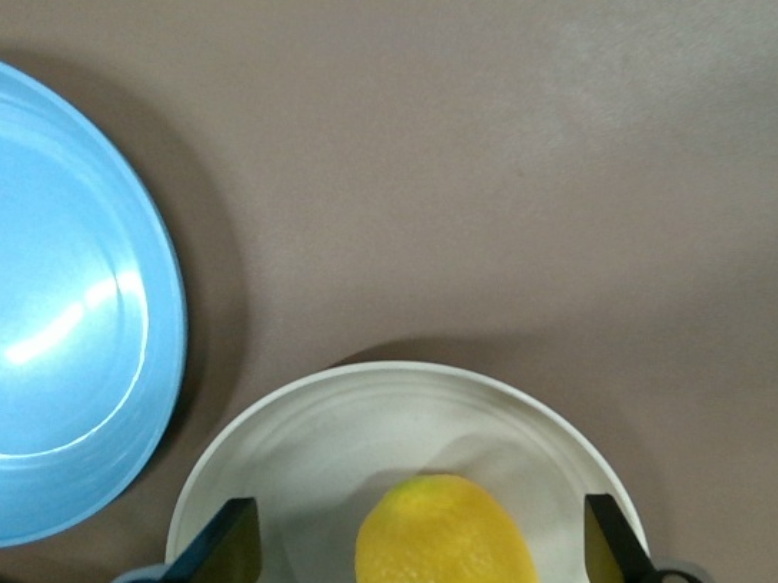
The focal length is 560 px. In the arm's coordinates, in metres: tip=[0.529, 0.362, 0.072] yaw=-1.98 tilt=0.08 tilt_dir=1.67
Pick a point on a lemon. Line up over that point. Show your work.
Lemon: pixel (445, 570)
Where the gripper would land: (441, 430)
Error right in the image ≈ 0.005 m
Error up in the image ≈ -0.025 m
Image right, in the arm's axes = (cos(yaw), sin(yaw)) = (cos(-1.98), sin(-1.98)) = (-0.398, -0.917)
Image up, in the arm's axes = (-sin(yaw), cos(yaw)) = (0.917, -0.398)
Move = error right × image right + error up × image up = 0.005 × (-0.398, -0.917) + (-0.025) × (0.917, -0.398) = (-0.025, 0.005) m
Target = tip + move = (0.529, 0.362) + (-0.025, 0.005) = (0.504, 0.367) m
Distance to move = √((-0.025)² + 0.005²) = 0.025 m
Lined up before moving (within 0.02 m)? 0.025 ≥ 0.02, so no
